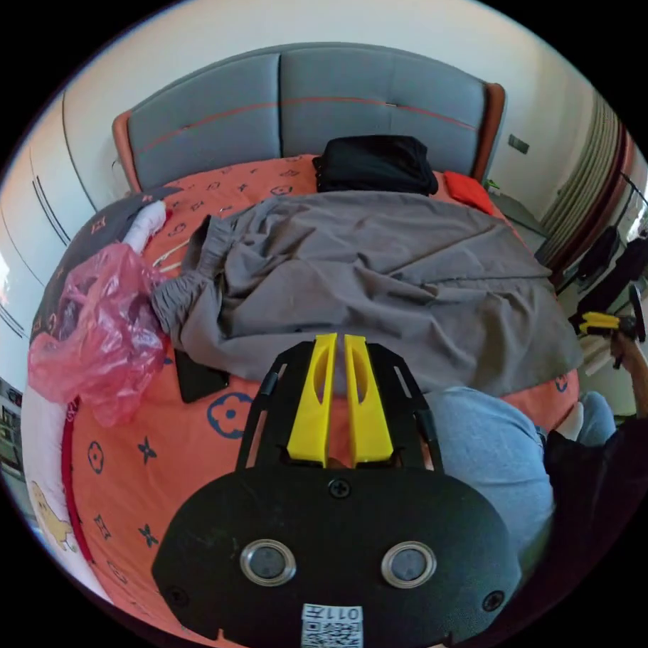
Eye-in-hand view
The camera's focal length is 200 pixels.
Question: distance camera the surface at (455, 231)
I need it in mm. Format: JSON
Answer: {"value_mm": 474}

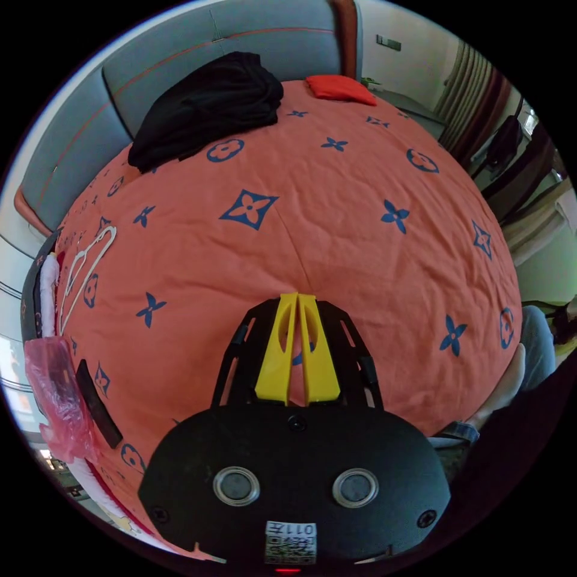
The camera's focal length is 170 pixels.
Question: distance camera the surface at (170, 341)
I need it in mm. Format: JSON
Answer: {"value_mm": 164}

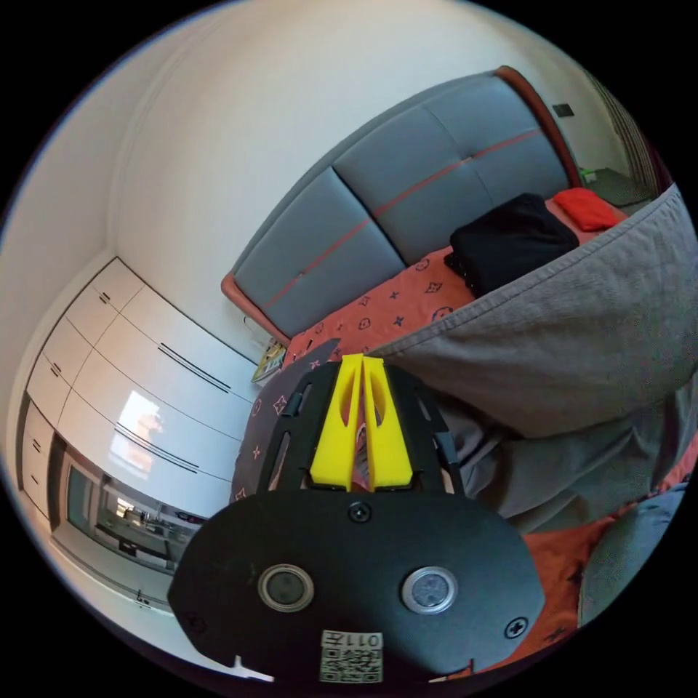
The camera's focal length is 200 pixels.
Question: distance camera the surface at (199, 323)
I need it in mm. Format: JSON
Answer: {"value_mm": 1780}

